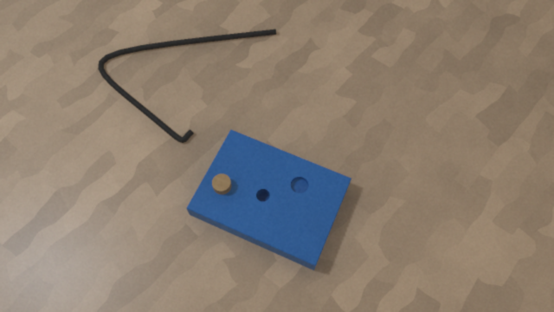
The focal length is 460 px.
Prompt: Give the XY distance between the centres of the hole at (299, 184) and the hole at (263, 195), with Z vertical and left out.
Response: 26 millimetres

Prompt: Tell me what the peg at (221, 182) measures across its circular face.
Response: 13 millimetres

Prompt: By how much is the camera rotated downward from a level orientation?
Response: 64°

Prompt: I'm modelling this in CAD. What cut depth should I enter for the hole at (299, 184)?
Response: 4 millimetres

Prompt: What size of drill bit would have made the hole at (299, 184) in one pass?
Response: 12 millimetres

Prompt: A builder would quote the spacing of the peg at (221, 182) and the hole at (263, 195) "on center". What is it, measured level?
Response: 29 millimetres

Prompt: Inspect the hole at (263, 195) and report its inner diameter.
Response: 9 millimetres

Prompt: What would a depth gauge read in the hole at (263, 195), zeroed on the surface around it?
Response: 9 millimetres

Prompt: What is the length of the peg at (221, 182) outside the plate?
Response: 7 millimetres

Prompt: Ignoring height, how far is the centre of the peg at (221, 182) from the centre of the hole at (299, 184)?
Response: 53 millimetres

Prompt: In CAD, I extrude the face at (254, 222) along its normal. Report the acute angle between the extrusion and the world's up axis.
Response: 0°

